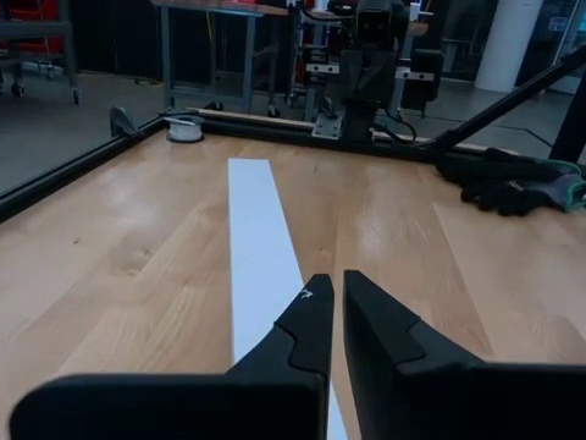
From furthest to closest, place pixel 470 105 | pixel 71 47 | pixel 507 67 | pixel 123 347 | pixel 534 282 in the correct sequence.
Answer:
pixel 507 67 > pixel 470 105 > pixel 71 47 > pixel 534 282 > pixel 123 347

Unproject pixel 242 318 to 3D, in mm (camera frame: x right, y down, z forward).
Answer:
(-41, 80, 320)

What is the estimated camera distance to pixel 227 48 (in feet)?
12.70

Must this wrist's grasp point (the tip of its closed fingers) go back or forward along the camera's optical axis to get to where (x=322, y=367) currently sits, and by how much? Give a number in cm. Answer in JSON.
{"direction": "back", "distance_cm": 4.9}

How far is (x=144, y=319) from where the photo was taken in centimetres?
30.9

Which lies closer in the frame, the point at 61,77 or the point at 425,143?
the point at 425,143

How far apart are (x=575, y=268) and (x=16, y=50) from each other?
14.171 ft

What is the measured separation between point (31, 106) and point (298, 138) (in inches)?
149.02

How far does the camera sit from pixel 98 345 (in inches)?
11.07

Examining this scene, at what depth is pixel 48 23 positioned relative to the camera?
3423mm

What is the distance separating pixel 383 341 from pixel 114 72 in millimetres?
5236

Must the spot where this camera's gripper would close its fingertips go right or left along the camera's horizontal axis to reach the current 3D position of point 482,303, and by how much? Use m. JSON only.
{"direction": "right", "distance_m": 0.167}

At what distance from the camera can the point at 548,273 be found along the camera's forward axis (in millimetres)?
426

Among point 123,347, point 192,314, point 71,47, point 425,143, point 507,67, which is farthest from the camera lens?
point 507,67

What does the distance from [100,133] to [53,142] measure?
0.35 metres

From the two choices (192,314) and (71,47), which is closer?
(192,314)

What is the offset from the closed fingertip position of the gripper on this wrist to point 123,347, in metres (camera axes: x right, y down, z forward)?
(-0.132, 0.071, 0.173)

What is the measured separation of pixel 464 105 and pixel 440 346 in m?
4.85

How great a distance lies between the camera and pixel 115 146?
2.014 ft

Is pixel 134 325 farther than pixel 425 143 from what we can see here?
No

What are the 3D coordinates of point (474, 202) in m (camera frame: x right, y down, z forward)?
(0.268, -0.026, 0.581)

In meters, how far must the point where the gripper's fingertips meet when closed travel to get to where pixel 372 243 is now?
0.35

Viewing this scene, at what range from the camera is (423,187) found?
619 millimetres

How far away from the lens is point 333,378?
0.904 ft

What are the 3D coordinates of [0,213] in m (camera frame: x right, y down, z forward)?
(-0.308, -0.007, 0.414)

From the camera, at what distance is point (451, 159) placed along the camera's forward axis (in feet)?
2.25

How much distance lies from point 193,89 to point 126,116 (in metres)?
3.15
